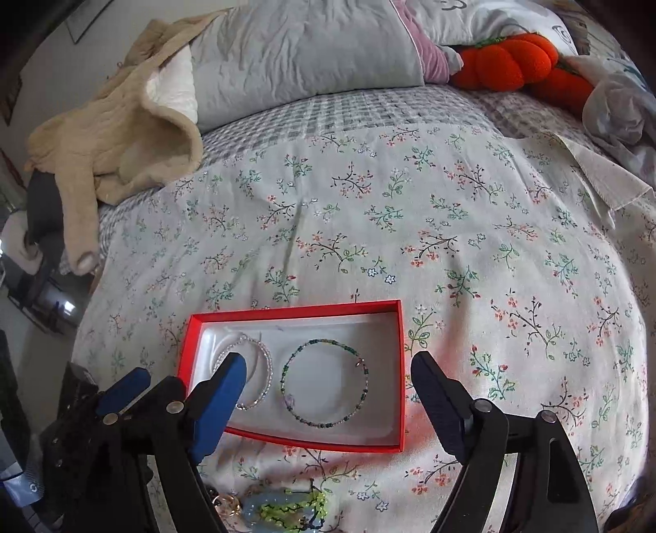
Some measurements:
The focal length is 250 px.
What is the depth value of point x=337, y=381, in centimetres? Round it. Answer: Point x=337, y=381 has a depth from the camera of 16 centimetres.
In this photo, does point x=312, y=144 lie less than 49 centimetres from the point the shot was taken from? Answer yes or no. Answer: yes
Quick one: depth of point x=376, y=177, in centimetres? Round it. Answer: Point x=376, y=177 appears at a camera distance of 30 centimetres.
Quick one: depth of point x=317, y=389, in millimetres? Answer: Point x=317, y=389 has a depth from the camera of 161 millimetres.
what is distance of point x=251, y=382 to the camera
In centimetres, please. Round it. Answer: From the viewpoint of this photo, point x=251, y=382 is 18 centimetres away.
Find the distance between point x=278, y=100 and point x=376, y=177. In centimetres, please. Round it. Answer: The 3D distance between point x=278, y=100 and point x=376, y=177 comes to 41 centimetres.
